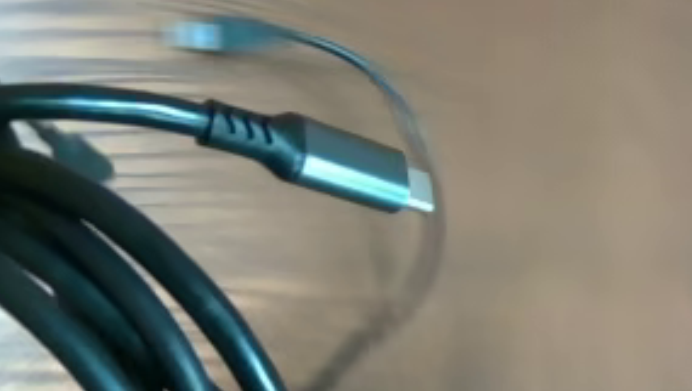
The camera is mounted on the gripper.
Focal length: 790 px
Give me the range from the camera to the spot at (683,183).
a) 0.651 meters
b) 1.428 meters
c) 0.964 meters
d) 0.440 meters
a

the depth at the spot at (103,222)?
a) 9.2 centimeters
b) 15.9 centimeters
a

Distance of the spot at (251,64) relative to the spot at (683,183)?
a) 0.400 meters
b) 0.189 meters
a

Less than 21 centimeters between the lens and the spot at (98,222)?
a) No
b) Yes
b

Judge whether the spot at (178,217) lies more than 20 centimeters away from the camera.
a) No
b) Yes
b

